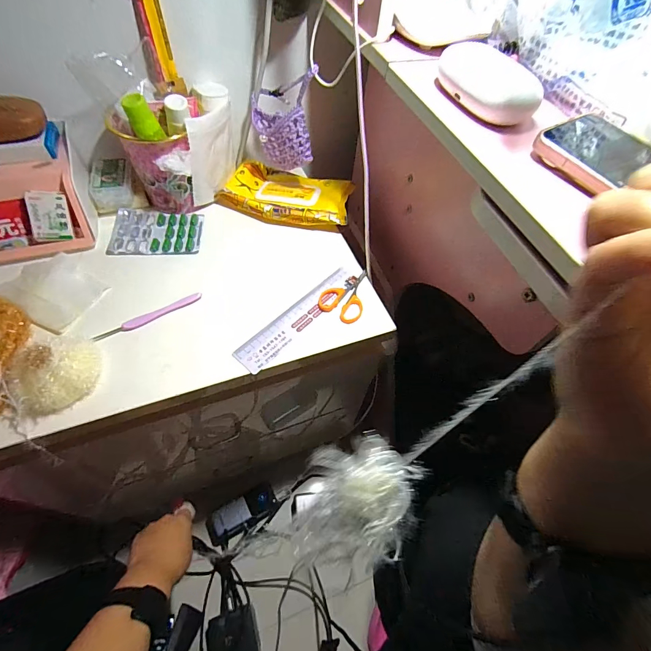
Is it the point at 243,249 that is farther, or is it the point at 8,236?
the point at 243,249

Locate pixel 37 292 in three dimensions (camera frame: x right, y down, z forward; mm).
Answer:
(-337, -39, 412)

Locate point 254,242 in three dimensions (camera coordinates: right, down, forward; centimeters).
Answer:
(-12.3, -14.3, 60.7)

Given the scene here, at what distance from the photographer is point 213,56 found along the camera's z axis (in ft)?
1.600

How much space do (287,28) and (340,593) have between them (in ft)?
3.133

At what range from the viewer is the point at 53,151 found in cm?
45.0

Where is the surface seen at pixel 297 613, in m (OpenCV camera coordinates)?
(-0.052, 0.535, 0.651)

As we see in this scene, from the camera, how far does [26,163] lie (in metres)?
0.441

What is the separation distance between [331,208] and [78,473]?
689 millimetres

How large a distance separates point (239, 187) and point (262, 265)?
13.2 centimetres

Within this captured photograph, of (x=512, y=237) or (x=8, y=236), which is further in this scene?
(x=8, y=236)

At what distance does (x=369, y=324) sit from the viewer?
44.2 cm

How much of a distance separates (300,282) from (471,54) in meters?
0.409

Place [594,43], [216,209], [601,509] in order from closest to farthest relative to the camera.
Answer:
[601,509] < [594,43] < [216,209]

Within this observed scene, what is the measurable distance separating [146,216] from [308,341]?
1.051ft

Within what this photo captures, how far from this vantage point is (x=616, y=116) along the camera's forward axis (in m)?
0.269

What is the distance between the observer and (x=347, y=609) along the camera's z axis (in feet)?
2.207

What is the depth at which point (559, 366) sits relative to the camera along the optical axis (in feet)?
0.547

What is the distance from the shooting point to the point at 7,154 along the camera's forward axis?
0.434 m

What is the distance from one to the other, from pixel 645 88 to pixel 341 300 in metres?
0.327

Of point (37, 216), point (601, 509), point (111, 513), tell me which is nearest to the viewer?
point (601, 509)

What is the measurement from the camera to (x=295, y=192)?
551mm

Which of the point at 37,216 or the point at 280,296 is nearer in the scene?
the point at 37,216
